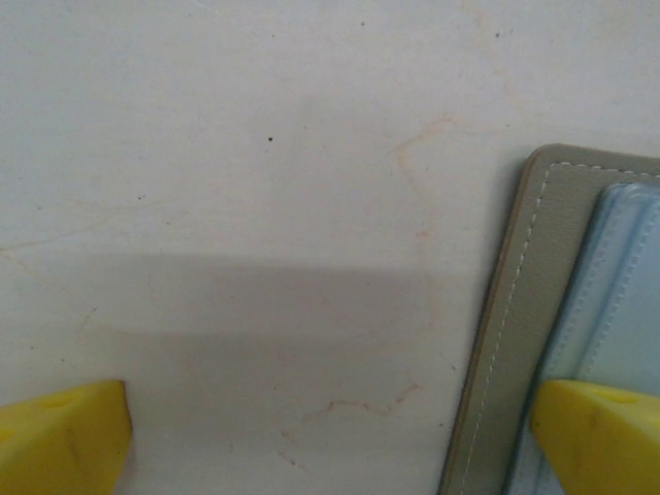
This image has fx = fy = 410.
the card holder at column 516, row 309 depth from viewpoint (millimetres): 80
the spot at pixel column 97, row 251 depth from viewpoint (millimetres): 78
the spot at pixel column 561, row 79 depth from viewpoint (millimetres): 70
the spot at pixel column 229, row 348 depth from viewpoint (millimetres): 83
the spot at pixel column 524, row 392 depth from viewpoint (millimetres): 86
